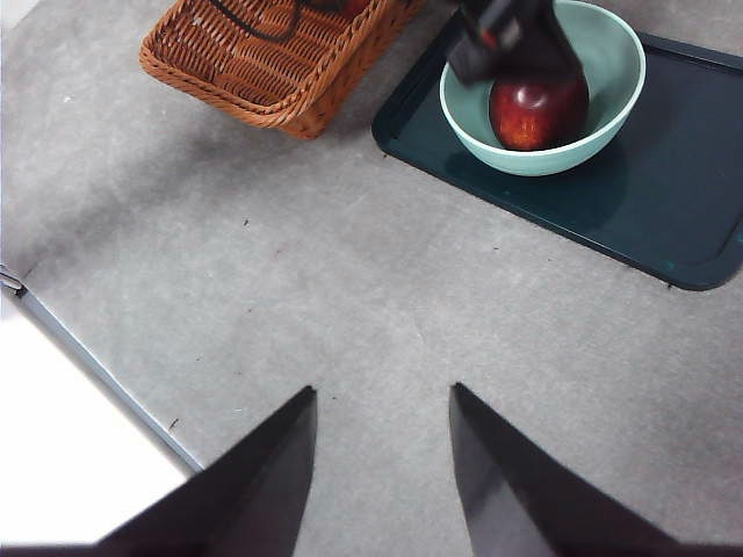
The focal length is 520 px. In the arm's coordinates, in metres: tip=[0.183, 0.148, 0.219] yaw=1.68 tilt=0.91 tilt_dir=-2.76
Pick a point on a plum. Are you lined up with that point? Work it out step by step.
Plum: pixel (536, 110)
Going straight down, the gripper lands at: (496, 493)
Offset right in the picture ≈ 0.053 m
Offset up in the picture ≈ 0.205 m
Picture right, in the arm's axes = (cos(yaw), sin(yaw)) = (cos(1.68), sin(1.68)) = (-0.109, 0.994)
Picture up, in the arm's axes = (-sin(yaw), cos(yaw)) = (-0.994, -0.109)
Move = offset right * picture right + offset up * picture up = 0.053 * (-0.109, 0.994) + 0.205 * (-0.994, -0.109) = (-0.210, 0.030) m
Goal = tip + move = (0.183, 0.148) + (-0.210, 0.030) = (-0.027, 0.178) m
Distance to move = sqrt((-0.210)^2 + 0.030^2) = 0.212 m
Lined up (within 0.02 m)? 0.212 >= 0.02, so no
